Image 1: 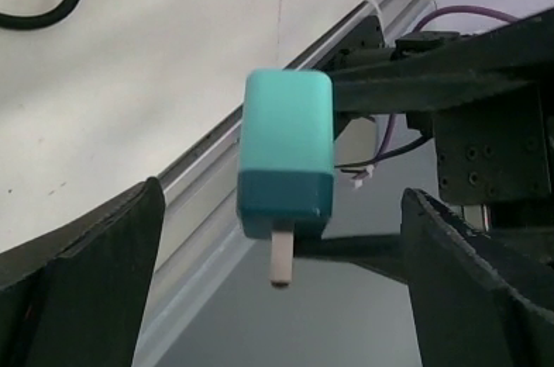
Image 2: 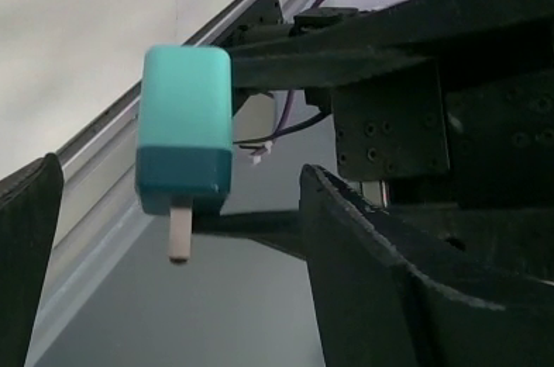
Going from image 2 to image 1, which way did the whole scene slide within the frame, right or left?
Right.
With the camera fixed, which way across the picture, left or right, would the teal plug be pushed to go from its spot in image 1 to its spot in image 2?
Left.
